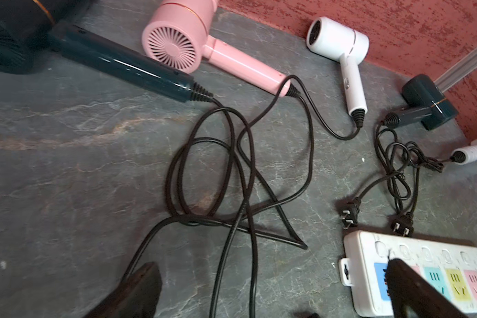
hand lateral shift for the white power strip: right 26.8cm
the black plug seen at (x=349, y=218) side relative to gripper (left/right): right
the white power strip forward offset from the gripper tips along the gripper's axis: 14.5cm
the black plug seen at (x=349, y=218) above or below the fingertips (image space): above
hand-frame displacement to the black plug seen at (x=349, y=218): right 9.8cm, down 12.9cm and forward 16.0cm
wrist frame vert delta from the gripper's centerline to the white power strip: down 21.0cm
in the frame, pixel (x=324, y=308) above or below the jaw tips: below
